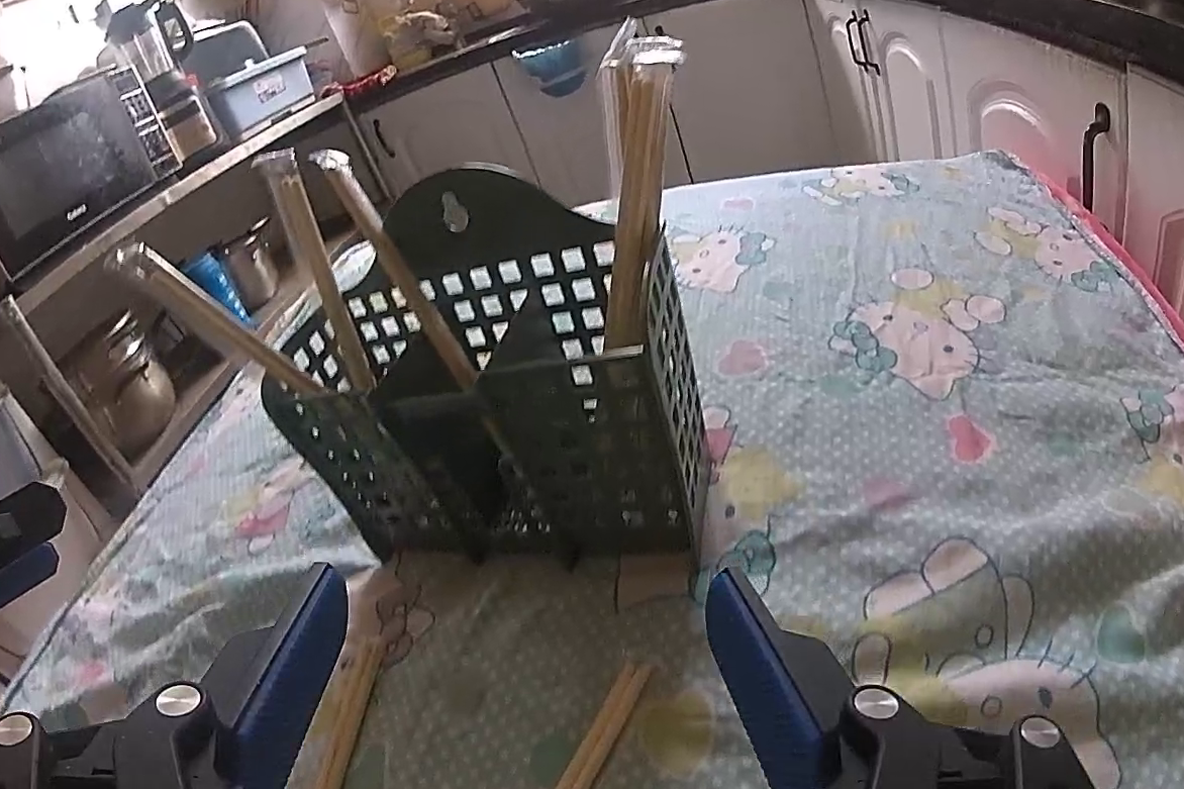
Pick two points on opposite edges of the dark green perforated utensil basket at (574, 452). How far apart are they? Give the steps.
True span ≈ 17.9 cm
Opposite edges: (483, 555), (489, 166)
Span in pixels = √((489 - 483)² + (555 - 166)²) = 389 px
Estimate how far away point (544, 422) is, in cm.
22.6
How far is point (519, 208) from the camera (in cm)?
25.1
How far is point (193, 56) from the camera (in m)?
1.256
